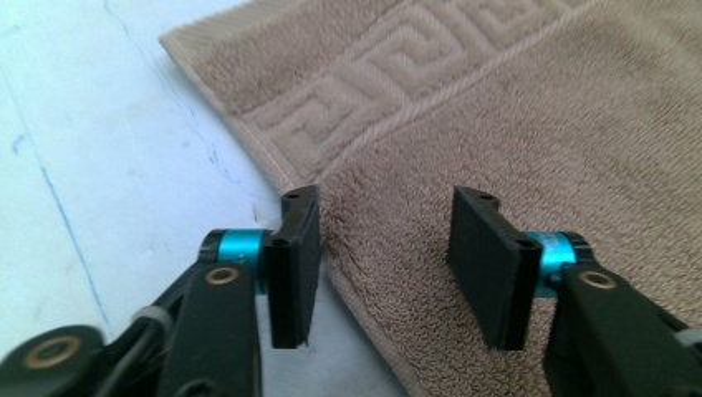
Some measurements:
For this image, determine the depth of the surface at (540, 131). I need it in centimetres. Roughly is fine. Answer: 12 centimetres
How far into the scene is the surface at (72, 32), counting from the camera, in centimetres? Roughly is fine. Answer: 16 centimetres
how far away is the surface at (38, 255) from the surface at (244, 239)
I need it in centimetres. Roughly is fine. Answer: 9 centimetres
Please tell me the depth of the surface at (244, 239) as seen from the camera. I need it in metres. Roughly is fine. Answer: 0.08 metres
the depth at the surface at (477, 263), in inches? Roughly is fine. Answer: 3 inches
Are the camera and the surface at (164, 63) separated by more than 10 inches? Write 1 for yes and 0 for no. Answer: 0
